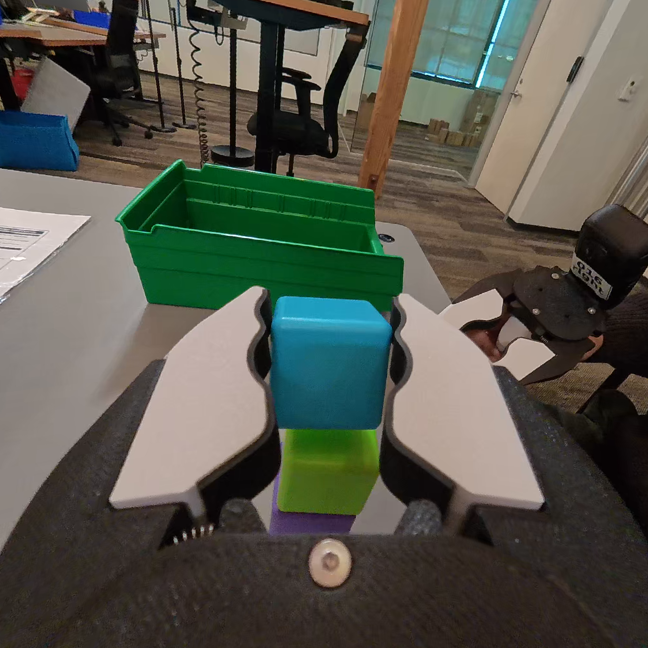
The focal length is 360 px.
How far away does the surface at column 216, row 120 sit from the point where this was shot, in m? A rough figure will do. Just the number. 4.27
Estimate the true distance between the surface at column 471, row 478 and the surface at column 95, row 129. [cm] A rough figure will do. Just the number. 417
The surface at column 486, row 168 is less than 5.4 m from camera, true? Yep
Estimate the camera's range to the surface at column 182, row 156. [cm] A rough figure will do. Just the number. 304
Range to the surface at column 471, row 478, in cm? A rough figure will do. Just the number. 6
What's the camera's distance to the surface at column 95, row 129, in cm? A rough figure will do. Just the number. 323
